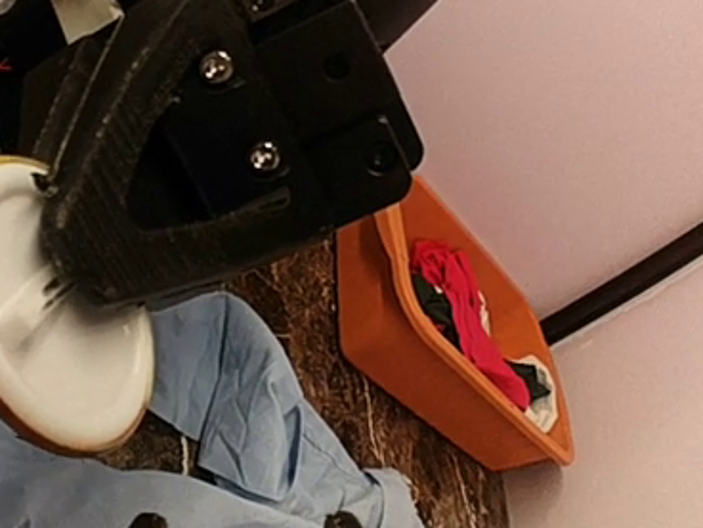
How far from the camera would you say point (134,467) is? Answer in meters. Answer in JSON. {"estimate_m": 0.364}
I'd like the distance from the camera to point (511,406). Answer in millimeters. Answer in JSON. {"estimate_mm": 644}
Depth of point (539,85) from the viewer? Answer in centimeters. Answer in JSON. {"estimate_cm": 72.3}
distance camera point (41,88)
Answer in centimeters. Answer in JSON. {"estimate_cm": 12.0}
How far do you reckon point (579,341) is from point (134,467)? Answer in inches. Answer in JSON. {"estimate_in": 28.7}
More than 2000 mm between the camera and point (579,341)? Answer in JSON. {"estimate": false}
